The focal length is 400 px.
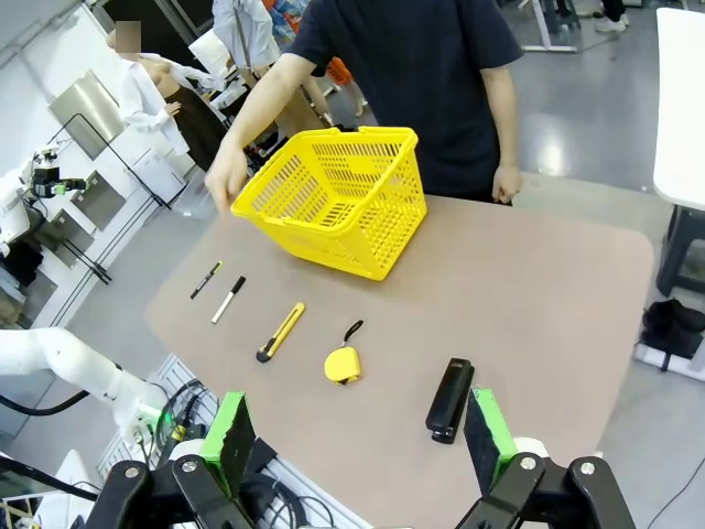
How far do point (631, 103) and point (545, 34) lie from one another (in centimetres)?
107.1

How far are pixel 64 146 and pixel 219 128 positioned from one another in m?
2.201

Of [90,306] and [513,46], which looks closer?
[513,46]

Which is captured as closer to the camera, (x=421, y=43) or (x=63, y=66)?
(x=421, y=43)

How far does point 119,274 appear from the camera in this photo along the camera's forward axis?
361.0cm

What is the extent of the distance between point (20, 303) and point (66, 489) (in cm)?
369.7

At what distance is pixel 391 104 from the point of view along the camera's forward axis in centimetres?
90.7

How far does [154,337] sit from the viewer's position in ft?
8.621

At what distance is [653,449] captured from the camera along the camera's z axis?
0.988m

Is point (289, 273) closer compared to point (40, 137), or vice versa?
point (289, 273)

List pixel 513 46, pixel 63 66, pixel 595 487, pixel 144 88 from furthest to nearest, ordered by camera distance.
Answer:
pixel 63 66 → pixel 144 88 → pixel 513 46 → pixel 595 487

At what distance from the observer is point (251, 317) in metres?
0.867

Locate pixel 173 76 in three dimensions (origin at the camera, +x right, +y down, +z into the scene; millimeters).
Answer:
(-1087, -1190, 2045)

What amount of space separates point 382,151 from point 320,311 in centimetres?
33.7

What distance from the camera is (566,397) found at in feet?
1.555

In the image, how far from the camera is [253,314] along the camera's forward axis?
0.868 metres

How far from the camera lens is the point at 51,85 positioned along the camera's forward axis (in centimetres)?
281.7

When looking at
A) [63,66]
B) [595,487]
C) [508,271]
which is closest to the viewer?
[595,487]

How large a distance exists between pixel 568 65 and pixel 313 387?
3.030 meters

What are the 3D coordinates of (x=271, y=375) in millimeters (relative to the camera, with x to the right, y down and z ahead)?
(-157, 194, 739)

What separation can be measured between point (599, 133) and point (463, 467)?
2.194m

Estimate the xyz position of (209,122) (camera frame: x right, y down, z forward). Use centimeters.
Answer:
(-86.6, -91.0, 219.3)

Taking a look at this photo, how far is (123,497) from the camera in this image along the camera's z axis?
0.078m
